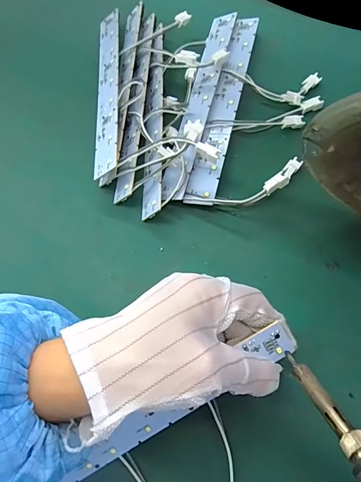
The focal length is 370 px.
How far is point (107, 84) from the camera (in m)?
0.322
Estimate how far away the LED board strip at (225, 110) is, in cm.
31.3
